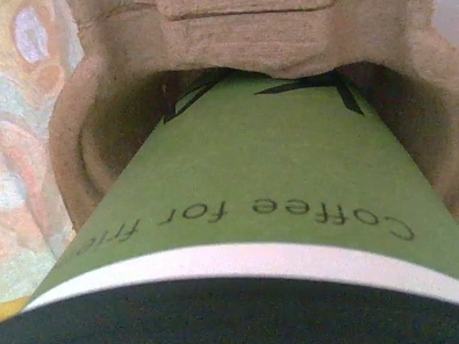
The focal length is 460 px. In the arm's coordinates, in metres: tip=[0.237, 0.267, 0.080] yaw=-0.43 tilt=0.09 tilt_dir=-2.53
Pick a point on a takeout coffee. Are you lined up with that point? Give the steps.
Takeout coffee: at (259, 202)
Where the gripper would land: (268, 142)
Offset right in the image ~ -0.001 m
Offset up in the image ~ 0.037 m, ignoring height (the point only appears below the landing spot because of the viewpoint)
Image right, in the arm's axes = (cos(yaw), sin(yaw)) = (cos(-0.43), sin(-0.43)) = (0.909, -0.417)
Image up, in the arm's axes = (-sin(yaw), cos(yaw)) = (0.417, 0.909)
Move = offset right * image right + offset up * image up = -0.001 * (0.909, -0.417) + 0.037 * (0.417, 0.909) = (0.015, 0.034) m
Goal = tip + move = (0.237, 0.267) + (0.015, 0.034) = (0.252, 0.301) m
Length of the move = sqrt(0.015**2 + 0.034**2) = 0.037 m
Lined up (within 0.02 m)? 0.037 >= 0.02, so no
